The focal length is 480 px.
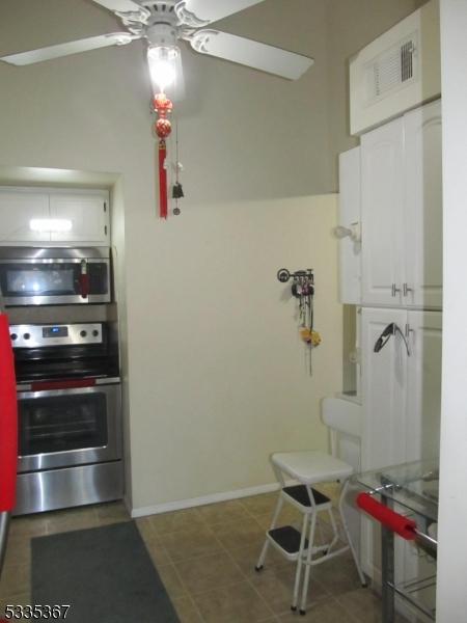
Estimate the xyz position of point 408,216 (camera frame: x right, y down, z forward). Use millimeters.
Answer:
(717, -389, 1950)

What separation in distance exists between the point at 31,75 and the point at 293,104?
66.7 inches

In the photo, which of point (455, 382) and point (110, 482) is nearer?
point (455, 382)

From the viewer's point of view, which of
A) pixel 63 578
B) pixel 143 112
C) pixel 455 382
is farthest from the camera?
pixel 143 112

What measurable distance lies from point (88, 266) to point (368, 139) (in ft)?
7.04

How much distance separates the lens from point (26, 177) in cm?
302

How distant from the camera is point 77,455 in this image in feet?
10.3

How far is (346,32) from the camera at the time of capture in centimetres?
319

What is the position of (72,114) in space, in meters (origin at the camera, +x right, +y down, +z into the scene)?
(-0.96, -1.17, 2.82)

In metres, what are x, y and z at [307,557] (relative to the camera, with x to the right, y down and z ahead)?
(0.34, 1.13, 2.19)

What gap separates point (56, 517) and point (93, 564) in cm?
66

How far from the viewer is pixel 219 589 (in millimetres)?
2314

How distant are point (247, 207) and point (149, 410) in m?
1.51

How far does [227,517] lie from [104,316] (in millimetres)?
1838

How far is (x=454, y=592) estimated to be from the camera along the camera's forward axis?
3.12ft

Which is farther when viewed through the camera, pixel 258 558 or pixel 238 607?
pixel 258 558

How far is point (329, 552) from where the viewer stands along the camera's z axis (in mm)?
2488

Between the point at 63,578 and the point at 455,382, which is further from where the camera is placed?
the point at 63,578

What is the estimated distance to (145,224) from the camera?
9.86 feet

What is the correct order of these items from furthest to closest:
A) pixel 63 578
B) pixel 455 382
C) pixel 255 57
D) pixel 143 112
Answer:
1. pixel 143 112
2. pixel 63 578
3. pixel 255 57
4. pixel 455 382

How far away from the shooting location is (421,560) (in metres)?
1.91

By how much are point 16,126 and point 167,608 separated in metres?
2.66

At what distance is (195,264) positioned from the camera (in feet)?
10.3
